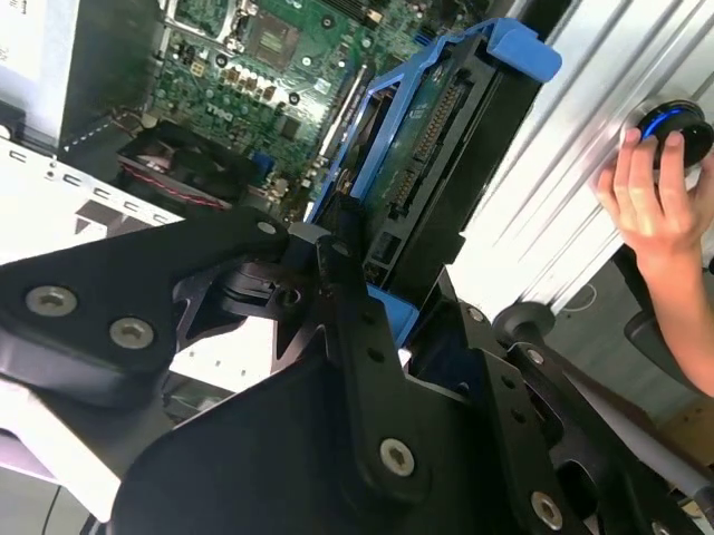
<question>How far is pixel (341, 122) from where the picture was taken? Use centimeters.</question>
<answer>37.0</answer>
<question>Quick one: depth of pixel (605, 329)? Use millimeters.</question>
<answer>1710</answer>
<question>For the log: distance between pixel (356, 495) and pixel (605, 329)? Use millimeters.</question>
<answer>1929</answer>
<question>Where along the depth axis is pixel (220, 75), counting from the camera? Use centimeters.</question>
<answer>41.7</answer>
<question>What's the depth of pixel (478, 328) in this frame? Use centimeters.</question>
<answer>11.7</answer>
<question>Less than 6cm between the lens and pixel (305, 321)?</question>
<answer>No.</answer>
